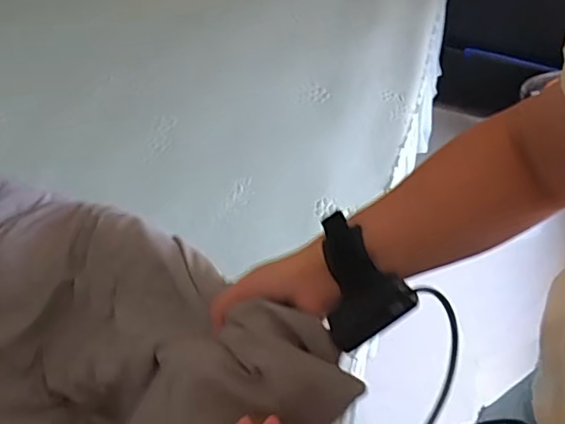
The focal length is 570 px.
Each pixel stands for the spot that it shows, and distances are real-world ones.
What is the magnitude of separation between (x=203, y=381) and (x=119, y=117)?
728 millimetres

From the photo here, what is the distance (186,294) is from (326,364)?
0.161 metres

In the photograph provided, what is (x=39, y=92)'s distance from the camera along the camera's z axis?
1.108 m

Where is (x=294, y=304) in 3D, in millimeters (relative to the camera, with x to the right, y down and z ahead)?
(11, 74, 476)

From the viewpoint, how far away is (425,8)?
1283 mm

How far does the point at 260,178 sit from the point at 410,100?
1.123 feet

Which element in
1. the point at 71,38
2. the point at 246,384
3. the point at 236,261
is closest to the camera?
the point at 246,384

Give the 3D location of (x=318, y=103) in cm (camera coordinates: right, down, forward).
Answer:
(7.1, -21.3, 108.7)

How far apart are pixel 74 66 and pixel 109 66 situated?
69 millimetres

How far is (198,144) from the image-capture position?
1028 mm

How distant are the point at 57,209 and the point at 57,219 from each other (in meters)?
0.028

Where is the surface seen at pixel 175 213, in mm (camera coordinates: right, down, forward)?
(-185, -1, 1003)

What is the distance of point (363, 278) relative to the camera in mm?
464

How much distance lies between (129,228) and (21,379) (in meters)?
0.243

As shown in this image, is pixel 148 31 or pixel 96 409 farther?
pixel 148 31

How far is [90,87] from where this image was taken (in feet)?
3.640

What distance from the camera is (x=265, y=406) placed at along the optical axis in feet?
1.483

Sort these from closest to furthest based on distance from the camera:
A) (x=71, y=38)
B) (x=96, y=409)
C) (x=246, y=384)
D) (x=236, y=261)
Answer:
(x=246, y=384) → (x=96, y=409) → (x=236, y=261) → (x=71, y=38)

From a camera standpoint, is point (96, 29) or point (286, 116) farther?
point (96, 29)

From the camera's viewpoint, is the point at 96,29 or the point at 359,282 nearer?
the point at 359,282

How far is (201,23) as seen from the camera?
121.9 centimetres

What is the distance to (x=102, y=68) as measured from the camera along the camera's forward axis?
113.5 cm

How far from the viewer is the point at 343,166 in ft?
3.584
